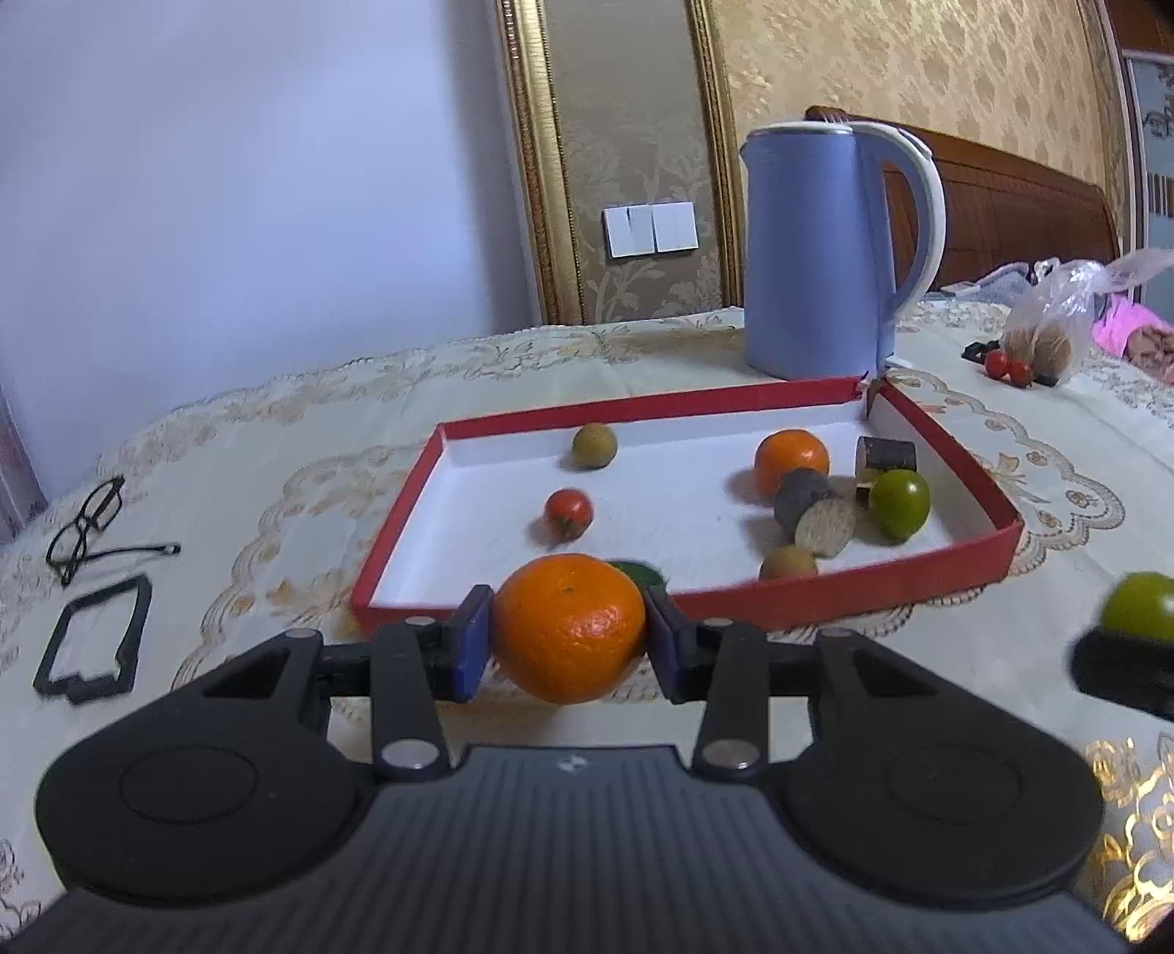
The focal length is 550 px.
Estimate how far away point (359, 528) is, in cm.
33.0
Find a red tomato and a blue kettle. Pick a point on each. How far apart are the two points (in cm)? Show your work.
Red tomato: at (569, 508), depth: about 28.1 cm
Blue kettle: at (825, 306), depth: about 41.4 cm
Difference in the image plane: about 26.7 cm
Depth difference = 41.4 - 28.1 = 13.3 cm
Distance = sqrt(difference in the image plane^2 + depth difference^2) = sqrt(26.7^2 + 13.3^2) = 29.8 cm
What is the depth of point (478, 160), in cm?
86.4
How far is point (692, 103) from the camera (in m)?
0.82
